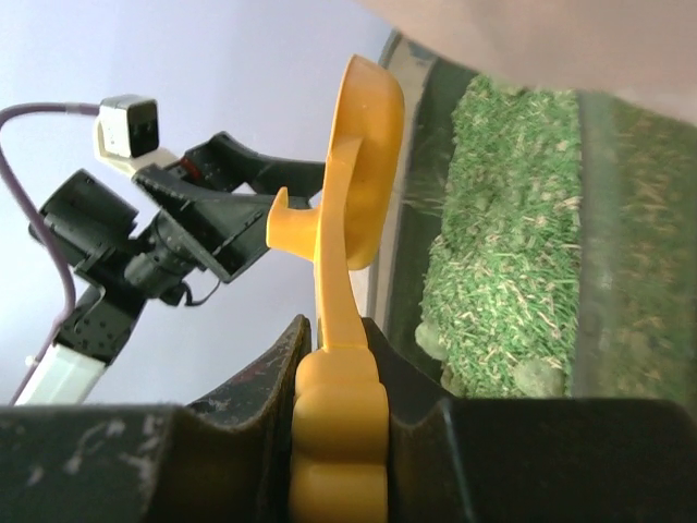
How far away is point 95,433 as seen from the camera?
3.3 centimetres

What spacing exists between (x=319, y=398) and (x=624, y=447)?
1.97 inches

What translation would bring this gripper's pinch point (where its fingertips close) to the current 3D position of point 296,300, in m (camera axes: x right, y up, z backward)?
(-0.096, -0.047, -0.676)

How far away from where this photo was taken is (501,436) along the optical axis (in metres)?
0.03

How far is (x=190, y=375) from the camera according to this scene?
797 millimetres

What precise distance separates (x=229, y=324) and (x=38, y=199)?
37.8 cm

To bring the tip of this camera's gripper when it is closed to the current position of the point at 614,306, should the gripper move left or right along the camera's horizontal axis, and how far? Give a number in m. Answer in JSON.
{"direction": "right", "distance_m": 0.081}

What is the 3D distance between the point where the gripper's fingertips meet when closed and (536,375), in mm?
131

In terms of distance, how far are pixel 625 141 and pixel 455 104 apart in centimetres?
26.9

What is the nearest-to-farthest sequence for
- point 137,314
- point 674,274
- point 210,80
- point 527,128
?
1. point 674,274
2. point 527,128
3. point 137,314
4. point 210,80

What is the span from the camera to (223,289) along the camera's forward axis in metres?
0.79

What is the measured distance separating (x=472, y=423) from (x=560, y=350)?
0.20 meters

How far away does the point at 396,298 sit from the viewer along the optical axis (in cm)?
35.8

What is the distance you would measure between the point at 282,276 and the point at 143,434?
78.8 centimetres

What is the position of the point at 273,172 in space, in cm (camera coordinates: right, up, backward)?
(-6.8, 8.5, -39.2)

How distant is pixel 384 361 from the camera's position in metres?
0.10

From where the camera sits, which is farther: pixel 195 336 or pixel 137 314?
pixel 195 336

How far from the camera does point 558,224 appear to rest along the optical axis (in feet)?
0.69

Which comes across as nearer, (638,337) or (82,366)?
(638,337)

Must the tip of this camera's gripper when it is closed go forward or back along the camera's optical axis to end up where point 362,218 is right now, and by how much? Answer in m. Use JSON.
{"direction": "forward", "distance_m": 0.032}

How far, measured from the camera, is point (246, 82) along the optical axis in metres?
0.75

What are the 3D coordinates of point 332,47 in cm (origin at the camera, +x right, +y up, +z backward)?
(-2.9, 40.1, -78.2)

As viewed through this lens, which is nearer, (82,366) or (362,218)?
(362,218)

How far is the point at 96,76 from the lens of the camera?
699 millimetres

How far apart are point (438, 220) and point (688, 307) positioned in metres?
0.22

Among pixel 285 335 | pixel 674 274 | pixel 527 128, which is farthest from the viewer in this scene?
pixel 527 128

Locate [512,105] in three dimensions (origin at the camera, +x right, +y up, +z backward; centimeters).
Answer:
(12.8, 12.5, -33.1)
